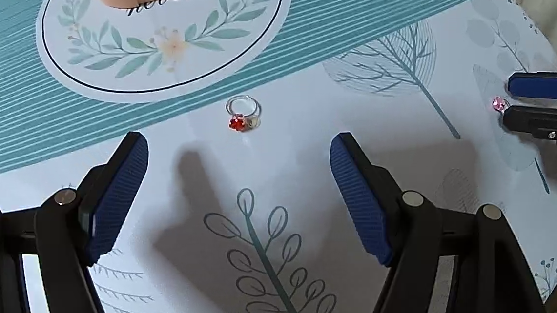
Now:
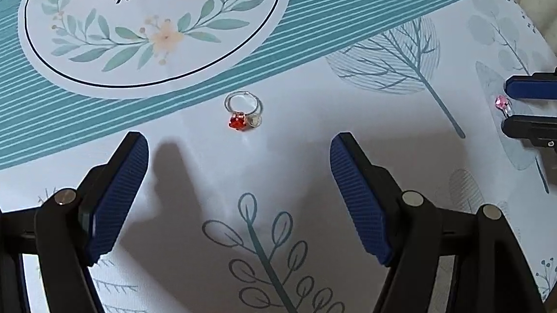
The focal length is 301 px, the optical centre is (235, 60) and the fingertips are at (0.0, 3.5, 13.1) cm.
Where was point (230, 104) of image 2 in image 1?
[232, 107]
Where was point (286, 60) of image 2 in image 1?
[285, 66]
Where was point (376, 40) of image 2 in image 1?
[372, 46]
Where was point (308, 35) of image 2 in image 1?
[307, 42]
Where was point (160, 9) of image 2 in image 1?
[168, 20]
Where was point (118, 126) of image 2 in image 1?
[129, 127]
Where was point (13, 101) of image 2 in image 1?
[32, 106]
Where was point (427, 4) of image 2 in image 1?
[425, 9]
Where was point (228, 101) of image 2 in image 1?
[229, 104]
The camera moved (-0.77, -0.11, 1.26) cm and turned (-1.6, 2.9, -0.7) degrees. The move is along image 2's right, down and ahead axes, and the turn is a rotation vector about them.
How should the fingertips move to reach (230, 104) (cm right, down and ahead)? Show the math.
In image 1: (232, 107)
Lens distortion: small
With the camera's turn undone = (232, 107) rotated by (1.6, -2.9, 0.7) degrees = (216, 98)
Shift in x = 216 - 230 = -14 px
Pixels from centre = 216 - 235 = -19 px
Depth = (focal length * move right - pixels from centre * move ahead) / shift = (301 * (-0.77) - (-19) * 1.26) / (-14) = (-231.77 - (-23.94)) / (-14) = -207.83 / (-14) = 14.8 cm
Right of the camera = (x - centre x) * depth / focal length = (230 - 235) * 14.8 / 301 = -0.2 cm
Down from the camera = (y - centre y) * depth / focal length = (104 - 60) * 14.8 / 301 = 2.2 cm
From the fingertips = (right, down, depth) - fingertips = (-0.2, 2.2, 14.8) - (0.0, 3.5, 13.1) = (-0.2, -1.3, 1.7) cm
Between the fingers? no
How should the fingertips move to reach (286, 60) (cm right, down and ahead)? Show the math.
In image 1: (285, 66)
Lens distortion: small
With the camera's turn undone = (285, 66) rotated by (1.6, -2.9, 0.7) degrees = (269, 58)
Shift in x = 269 - 286 = -17 px
Pixels from centre = 269 - 235 = 34 px
Depth = (focal length * move right - pixels from centre * move ahead) / shift = (301 * (-0.77) - 34 * 1.26) / (-17) = (-231.77 - 42.84) / (-17) = -274.61 / (-17) = 16.2 cm
Right of the camera = (x - centre x) * depth / focal length = (286 - 235) * 16.2 / 301 = 2.7 cm
Down from the camera = (y - centre y) * depth / focal length = (60 - 60) * 16.2 / 301 = 0.0 cm
From the fingertips = (right, down, depth) - fingertips = (2.7, 0.0, 16.2) - (0.0, 3.5, 13.1) = (2.7, -3.5, 3.1) cm
Between the fingers? no
